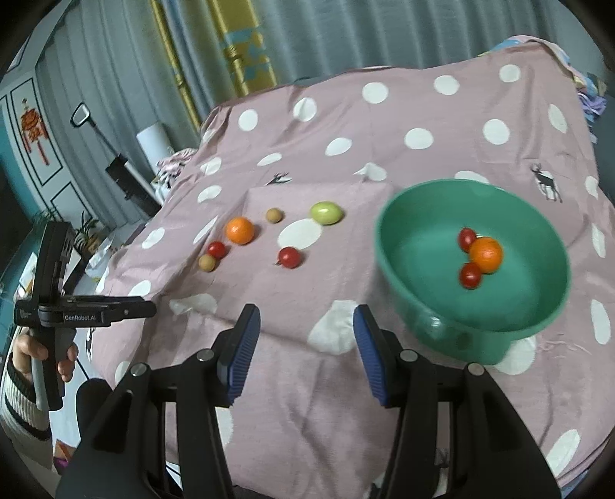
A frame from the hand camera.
the green fruit at pixel 325,212 length:
0.05 m
the cherry tomato at pixel 471,274 or the green fruit at pixel 325,212 in front:
the cherry tomato
depth reading for the green bowl at pixel 432,281:
0.23 m
distance between the cherry tomato at pixel 471,274 and the green bowl at pixel 432,281:
0.05 m
the green fruit at pixel 325,212 aperture needed:
0.03 m
